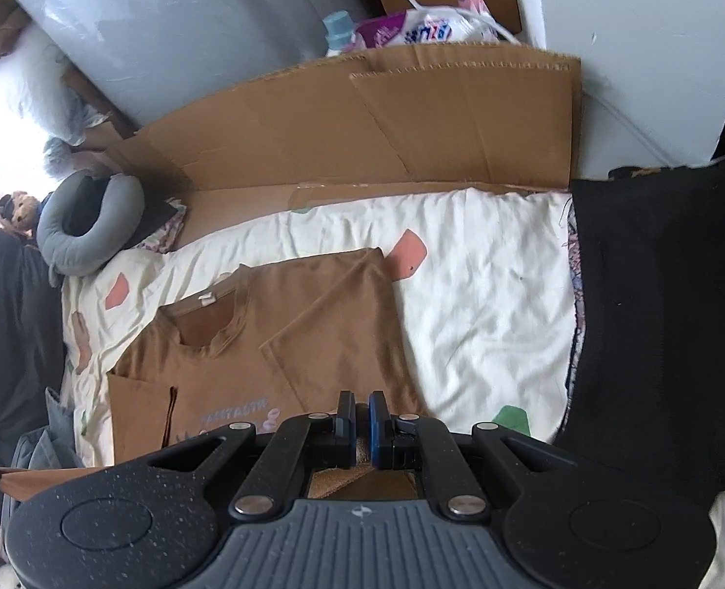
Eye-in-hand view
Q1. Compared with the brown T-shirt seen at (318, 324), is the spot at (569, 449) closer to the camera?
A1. Yes.

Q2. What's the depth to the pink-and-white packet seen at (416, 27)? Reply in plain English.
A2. The camera is 35.4 centimetres from the pink-and-white packet seen at (416, 27).

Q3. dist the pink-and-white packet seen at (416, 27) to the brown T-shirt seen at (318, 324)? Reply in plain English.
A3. I'd say 40.3 centimetres.

